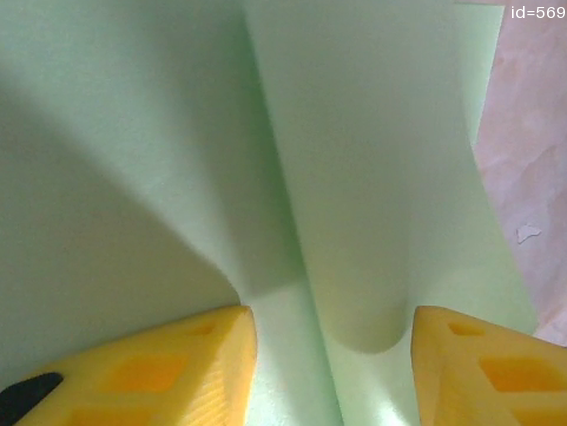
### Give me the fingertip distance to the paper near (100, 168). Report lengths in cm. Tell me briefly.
About 5.4 centimetres from the paper near (100, 168).

